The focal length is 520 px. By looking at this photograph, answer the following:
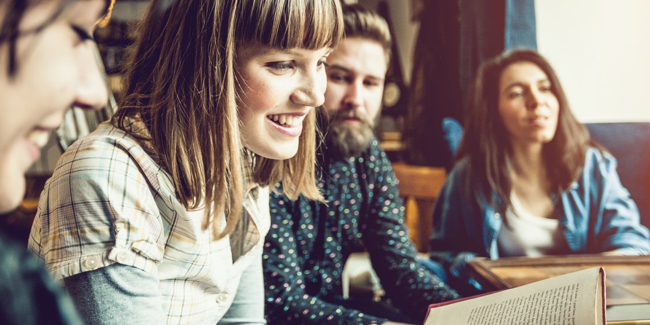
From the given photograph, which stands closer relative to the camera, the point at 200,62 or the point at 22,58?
the point at 22,58

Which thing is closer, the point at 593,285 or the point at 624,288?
the point at 593,285

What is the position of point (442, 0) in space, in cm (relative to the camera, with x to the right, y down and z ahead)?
(33, -46, 146)

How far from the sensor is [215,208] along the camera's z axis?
603 mm

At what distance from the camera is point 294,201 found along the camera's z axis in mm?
967

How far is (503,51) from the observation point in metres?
1.25

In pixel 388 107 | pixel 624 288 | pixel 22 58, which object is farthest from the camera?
pixel 388 107

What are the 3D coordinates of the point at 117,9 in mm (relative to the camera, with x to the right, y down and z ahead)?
(-823, -606, 2036)

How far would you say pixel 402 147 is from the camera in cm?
163

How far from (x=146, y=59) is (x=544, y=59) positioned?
93 cm

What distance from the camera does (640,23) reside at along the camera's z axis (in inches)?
42.8

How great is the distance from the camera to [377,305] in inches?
42.2

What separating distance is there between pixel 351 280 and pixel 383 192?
303mm

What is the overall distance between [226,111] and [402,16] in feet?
3.70

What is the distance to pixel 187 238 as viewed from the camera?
583mm

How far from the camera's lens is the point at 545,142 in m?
1.19

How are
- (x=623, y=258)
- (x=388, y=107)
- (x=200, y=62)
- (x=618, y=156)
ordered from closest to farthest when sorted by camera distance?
(x=200, y=62), (x=623, y=258), (x=618, y=156), (x=388, y=107)

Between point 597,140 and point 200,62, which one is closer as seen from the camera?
point 200,62

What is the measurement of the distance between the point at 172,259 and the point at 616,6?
1.06 metres

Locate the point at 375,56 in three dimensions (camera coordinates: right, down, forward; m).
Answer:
(0.11, -0.23, 1.15)

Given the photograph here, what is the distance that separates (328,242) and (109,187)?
0.62 metres

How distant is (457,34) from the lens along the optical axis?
1383 millimetres

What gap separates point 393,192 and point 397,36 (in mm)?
687
